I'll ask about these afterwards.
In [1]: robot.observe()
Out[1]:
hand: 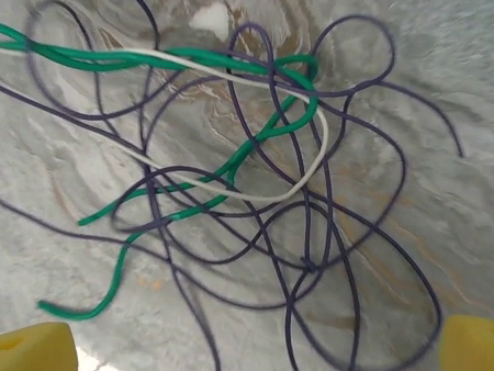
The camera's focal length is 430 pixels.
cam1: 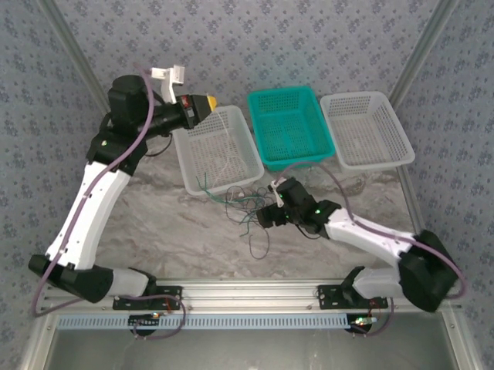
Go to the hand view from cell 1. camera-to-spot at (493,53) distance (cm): 18
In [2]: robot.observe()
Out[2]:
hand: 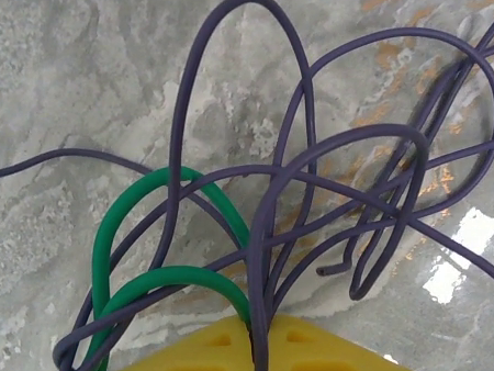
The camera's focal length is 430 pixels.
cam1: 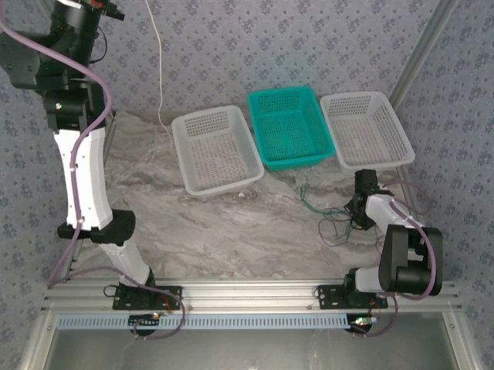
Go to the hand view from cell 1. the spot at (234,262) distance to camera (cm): 18
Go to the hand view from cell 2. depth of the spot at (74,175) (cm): 11
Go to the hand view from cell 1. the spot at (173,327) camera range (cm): 18
